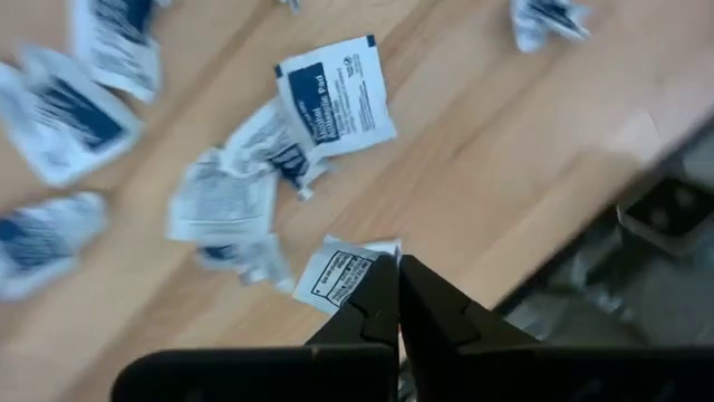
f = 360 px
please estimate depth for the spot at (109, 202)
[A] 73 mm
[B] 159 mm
B
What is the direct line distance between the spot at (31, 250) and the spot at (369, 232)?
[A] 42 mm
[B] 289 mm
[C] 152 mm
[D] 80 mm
C
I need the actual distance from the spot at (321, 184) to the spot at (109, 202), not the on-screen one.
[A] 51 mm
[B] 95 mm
B
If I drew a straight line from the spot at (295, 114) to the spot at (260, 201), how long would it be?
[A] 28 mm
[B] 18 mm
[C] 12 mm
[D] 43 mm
D
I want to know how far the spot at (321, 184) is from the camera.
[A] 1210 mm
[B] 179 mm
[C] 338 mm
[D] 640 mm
B
